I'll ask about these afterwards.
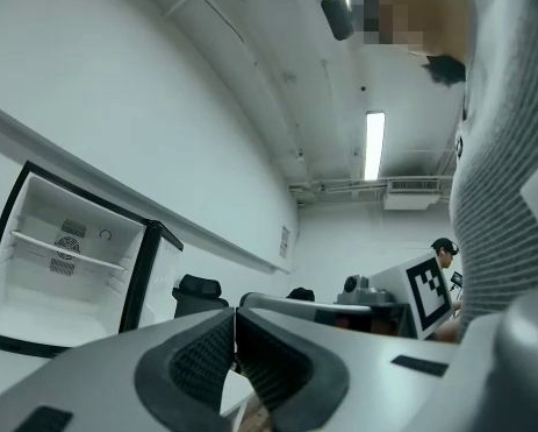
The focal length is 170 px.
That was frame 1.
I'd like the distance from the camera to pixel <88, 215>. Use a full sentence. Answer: Measured from the camera, pixel <88, 215> is 1.3 ft away.
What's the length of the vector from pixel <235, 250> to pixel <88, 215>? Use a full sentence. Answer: A straight line from pixel <235, 250> to pixel <88, 215> would be 5.7 ft long.
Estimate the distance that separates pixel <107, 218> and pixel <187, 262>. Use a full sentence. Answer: The actual distance between pixel <107, 218> and pixel <187, 262> is close to 3.6 ft.
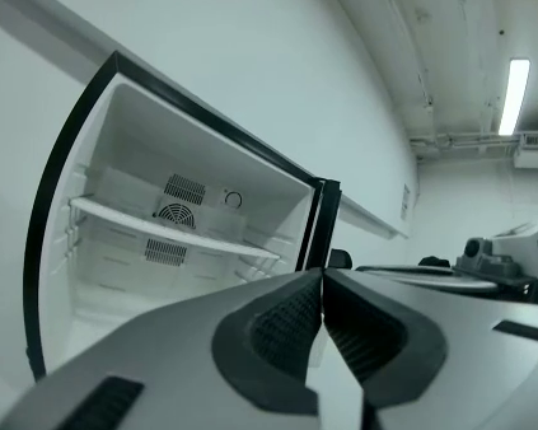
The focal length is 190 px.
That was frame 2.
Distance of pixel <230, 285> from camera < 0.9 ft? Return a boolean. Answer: False
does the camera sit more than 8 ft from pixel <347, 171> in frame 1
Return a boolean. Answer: True
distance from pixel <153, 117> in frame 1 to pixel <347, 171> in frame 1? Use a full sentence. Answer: Pixel <153, 117> in frame 1 and pixel <347, 171> in frame 1 are 11.1 ft apart.
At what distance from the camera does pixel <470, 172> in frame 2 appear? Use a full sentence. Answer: Relative to the camera, pixel <470, 172> in frame 2 sits at a depth of 7.5 ft.
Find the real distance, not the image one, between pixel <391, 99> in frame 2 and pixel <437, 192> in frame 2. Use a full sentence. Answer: The real-world distance between pixel <391, 99> in frame 2 and pixel <437, 192> in frame 2 is approximately 7.0 ft.
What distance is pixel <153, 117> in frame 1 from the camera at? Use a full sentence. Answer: The estimated depth of pixel <153, 117> in frame 1 from the camera is 3.3 ft.
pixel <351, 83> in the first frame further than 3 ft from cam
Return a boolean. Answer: True
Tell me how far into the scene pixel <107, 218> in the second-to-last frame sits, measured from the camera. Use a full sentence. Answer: Pixel <107, 218> in the second-to-last frame appears at a camera distance of 1.4 ft.
